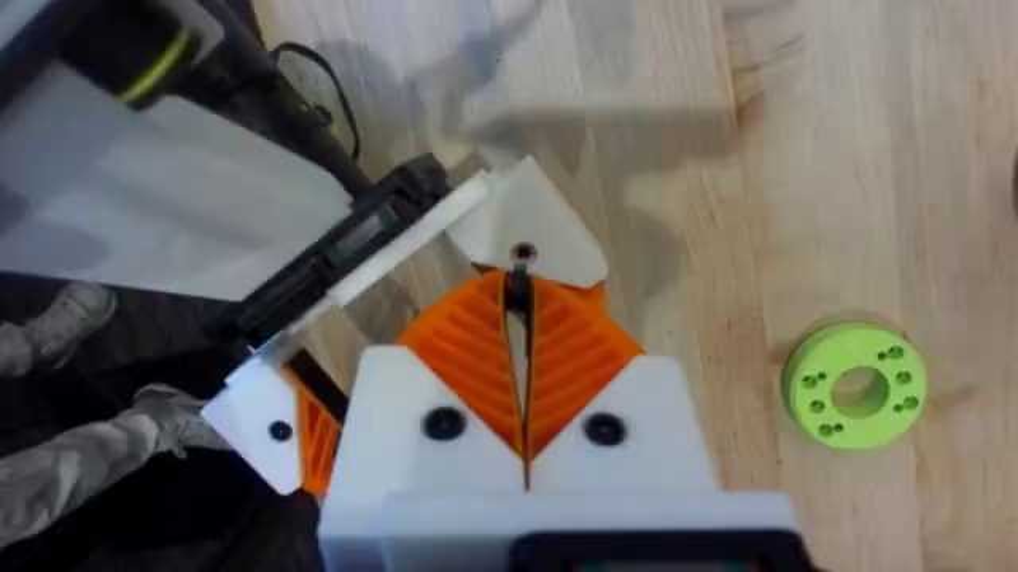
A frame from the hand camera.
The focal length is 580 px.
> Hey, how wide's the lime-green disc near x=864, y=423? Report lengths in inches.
3.6
